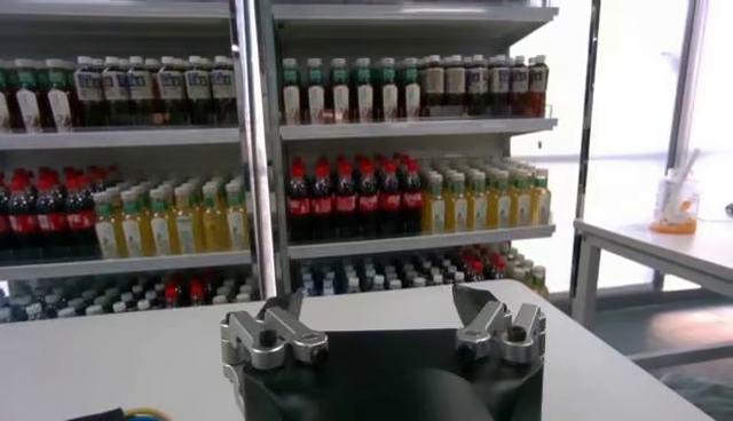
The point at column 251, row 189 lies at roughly 99.4cm from the camera.
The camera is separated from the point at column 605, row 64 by 181.6cm.
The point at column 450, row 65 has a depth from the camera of 117.5cm.
